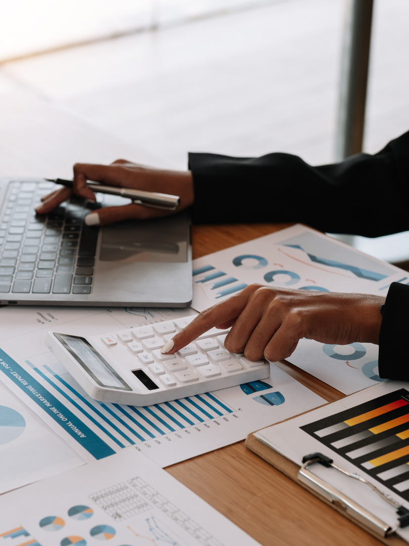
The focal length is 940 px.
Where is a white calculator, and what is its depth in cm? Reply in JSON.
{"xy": [151, 368], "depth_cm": 71.8}
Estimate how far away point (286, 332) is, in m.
0.74
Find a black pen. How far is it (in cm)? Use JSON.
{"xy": [129, 194], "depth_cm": 94.4}
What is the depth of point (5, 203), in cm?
97.1
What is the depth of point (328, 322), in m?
0.76
